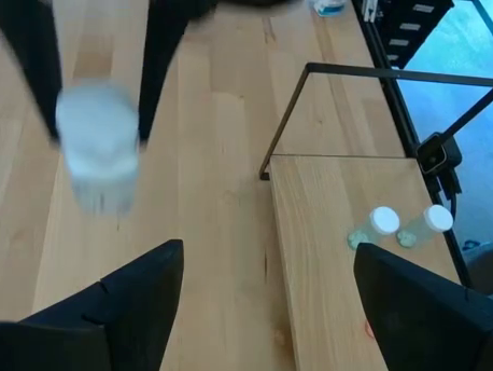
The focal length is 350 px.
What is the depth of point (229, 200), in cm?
42.6
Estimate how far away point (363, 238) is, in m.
0.36
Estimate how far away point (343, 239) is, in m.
0.38
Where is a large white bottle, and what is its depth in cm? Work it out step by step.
Position in the image: (96, 111)
Edge pixels: (61, 148), (136, 146)
Span in pixels = sqrt((136 - 61)^2 + (148 - 146)^2) = 75 px
Physical span ≈ 3.6 cm
Distance from the camera = focal length * physical span / span in pixels = 350 * 3.6 / 75 = 16.8 cm
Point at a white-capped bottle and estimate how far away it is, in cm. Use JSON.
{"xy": [433, 222], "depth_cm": 33.3}
